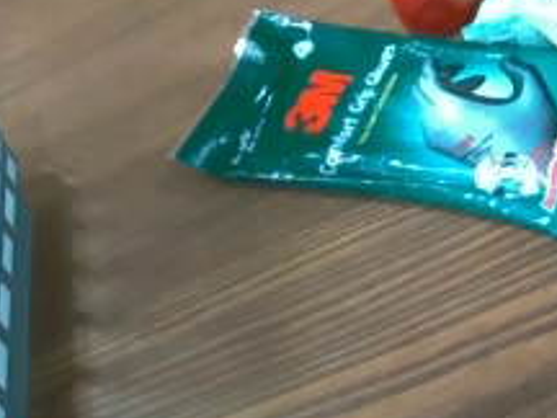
The segment joining the surface at column 292, row 76 and the surface at column 186, row 300 has a length of 16.7 cm.
Comparing the surface at column 372, row 65 and the surface at column 19, row 372, the smaller distance from the camera belongs to the surface at column 19, row 372.
Depth-wise, the surface at column 117, row 236 exceeds the surface at column 529, row 143 by 8.3 cm.
The direct distance between the surface at column 529, row 143 and the surface at column 19, row 372 works out to 30.3 cm.
